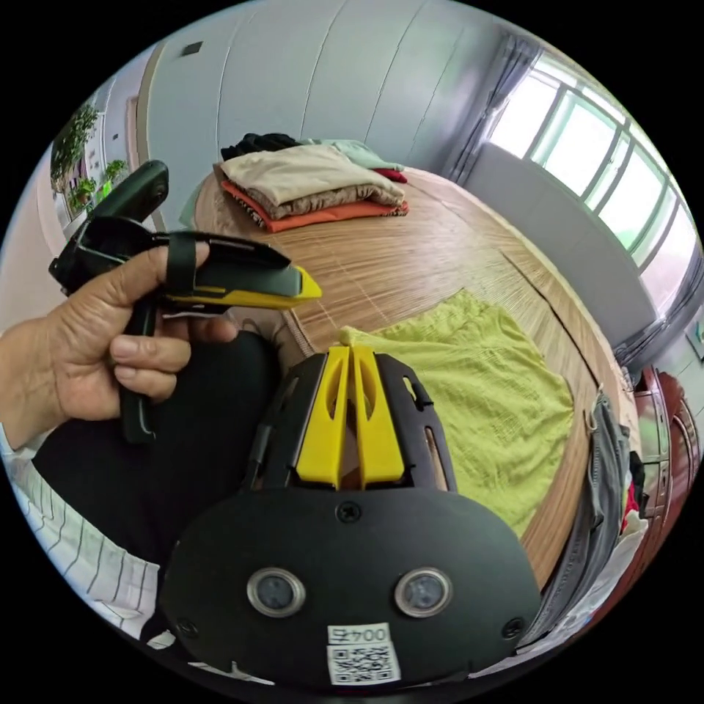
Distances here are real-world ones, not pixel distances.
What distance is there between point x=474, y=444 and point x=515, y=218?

Approximately 239.0cm.

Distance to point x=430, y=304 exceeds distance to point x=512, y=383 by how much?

Approximately 6.9cm.

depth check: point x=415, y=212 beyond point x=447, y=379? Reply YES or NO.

YES.

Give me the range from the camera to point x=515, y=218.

Approximately 135.6cm.

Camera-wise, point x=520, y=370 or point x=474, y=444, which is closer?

Point x=474, y=444.

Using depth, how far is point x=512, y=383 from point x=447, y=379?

Approximately 12.5cm.

